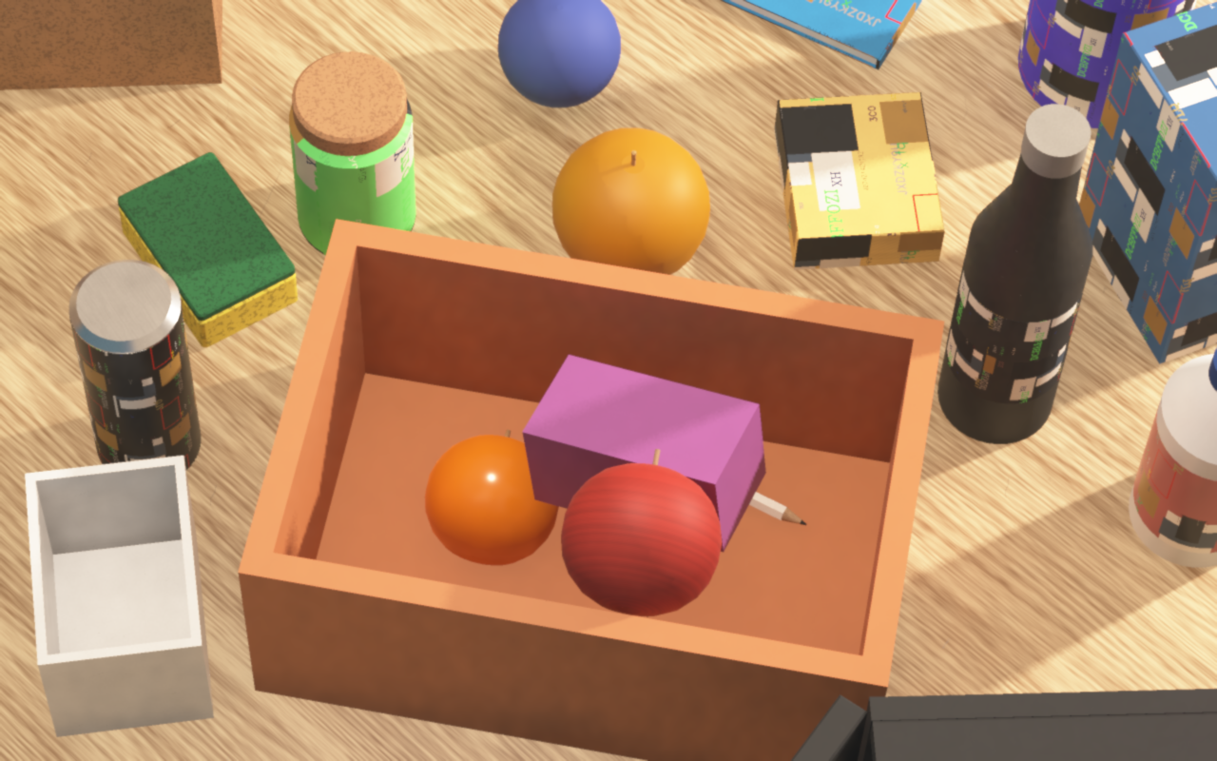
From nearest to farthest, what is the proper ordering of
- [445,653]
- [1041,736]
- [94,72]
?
[1041,736] → [445,653] → [94,72]

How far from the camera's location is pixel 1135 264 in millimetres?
1718

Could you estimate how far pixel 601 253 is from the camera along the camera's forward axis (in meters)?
1.702

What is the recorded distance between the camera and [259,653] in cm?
158.4

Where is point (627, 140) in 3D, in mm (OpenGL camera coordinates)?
(10, 124, -1709)

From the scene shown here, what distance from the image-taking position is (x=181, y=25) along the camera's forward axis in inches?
69.55

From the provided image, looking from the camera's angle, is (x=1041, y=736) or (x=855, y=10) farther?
(x=855, y=10)

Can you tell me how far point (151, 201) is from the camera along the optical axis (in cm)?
173.1

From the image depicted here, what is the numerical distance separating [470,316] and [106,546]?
215 mm

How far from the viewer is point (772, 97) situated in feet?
5.963

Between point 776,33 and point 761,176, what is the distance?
0.098 meters

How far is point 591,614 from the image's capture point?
1510mm

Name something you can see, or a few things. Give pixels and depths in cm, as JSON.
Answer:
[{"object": "sponge", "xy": [209, 248], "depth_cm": 171.6}, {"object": "box", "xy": [858, 181], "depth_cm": 175.3}]

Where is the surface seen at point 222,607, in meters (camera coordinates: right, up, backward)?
(-0.191, -0.112, -1.643)

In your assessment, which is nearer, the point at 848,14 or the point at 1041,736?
the point at 1041,736

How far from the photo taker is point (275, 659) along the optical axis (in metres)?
1.586

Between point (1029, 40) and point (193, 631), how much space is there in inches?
22.51

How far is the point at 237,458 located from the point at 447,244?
6.65 inches
